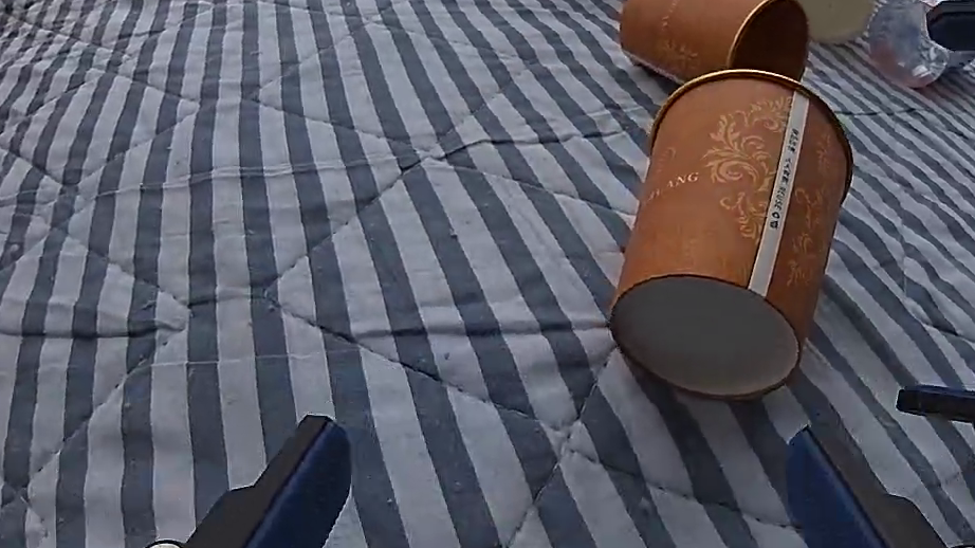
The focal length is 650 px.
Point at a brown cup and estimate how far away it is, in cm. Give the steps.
Pixel: (751, 160)
Endpoints: (638, 211), (827, 255)
Apparent span = √((827 − 638)² + (255 − 211)²) = 194 px
Real span ≈ 5.6 cm
Distance from the camera = focal length × real span / apparent span = 650 × 5.6 / 194 = 18.8 cm
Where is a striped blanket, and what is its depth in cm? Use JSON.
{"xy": [128, 222], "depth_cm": 20.8}
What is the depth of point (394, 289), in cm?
20.5
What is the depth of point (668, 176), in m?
0.190
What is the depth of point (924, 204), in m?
0.296
